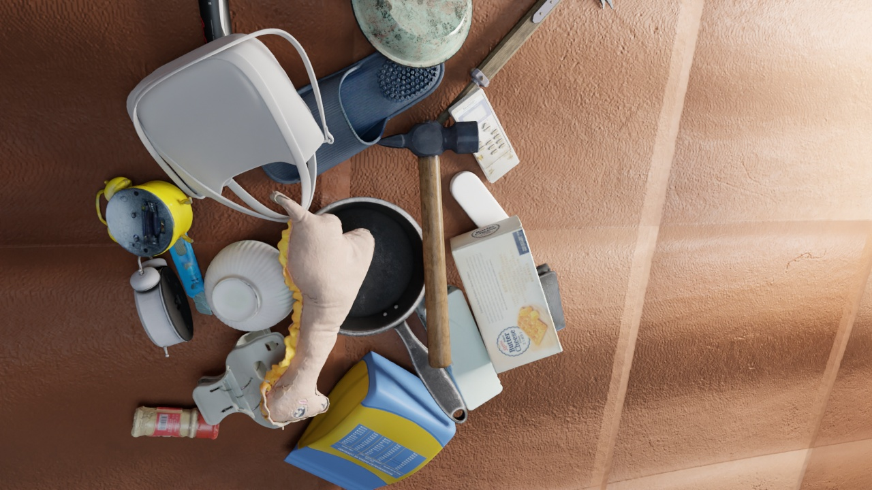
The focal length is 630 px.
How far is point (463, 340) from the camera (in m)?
0.901
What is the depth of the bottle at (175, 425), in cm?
83.9
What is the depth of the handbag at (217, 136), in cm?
70.0
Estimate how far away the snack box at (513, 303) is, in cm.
89.4
